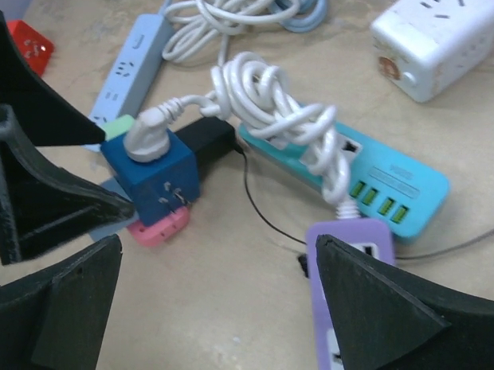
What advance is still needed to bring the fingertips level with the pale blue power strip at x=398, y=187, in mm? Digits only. 71
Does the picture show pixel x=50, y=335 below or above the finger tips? below
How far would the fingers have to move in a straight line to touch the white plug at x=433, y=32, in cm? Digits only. 19.7
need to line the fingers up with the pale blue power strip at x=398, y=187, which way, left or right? right
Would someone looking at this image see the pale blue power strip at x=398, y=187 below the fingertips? no
